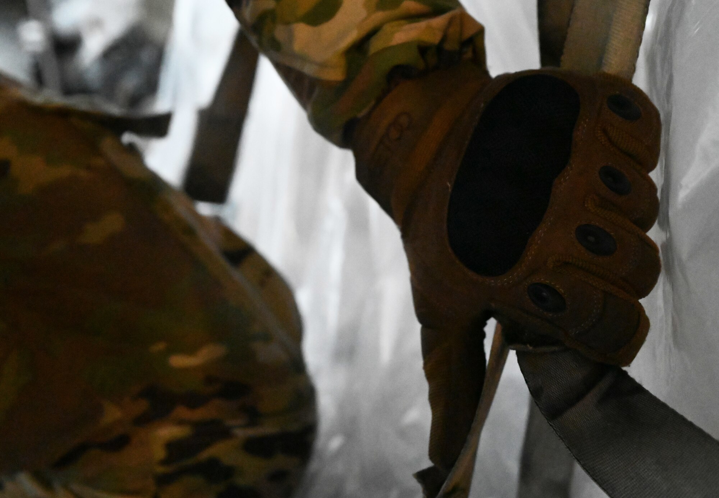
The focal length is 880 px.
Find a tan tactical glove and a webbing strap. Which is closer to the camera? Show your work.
Tan tactical glove: at (516, 218), depth ≈ 37.6 cm
Webbing strap: at (223, 126), depth ≈ 69.1 cm
Comparison: 37.6 < 69.1
Answer: tan tactical glove
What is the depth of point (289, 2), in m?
0.462
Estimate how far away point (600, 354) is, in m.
0.379
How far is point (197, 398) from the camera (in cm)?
46.9
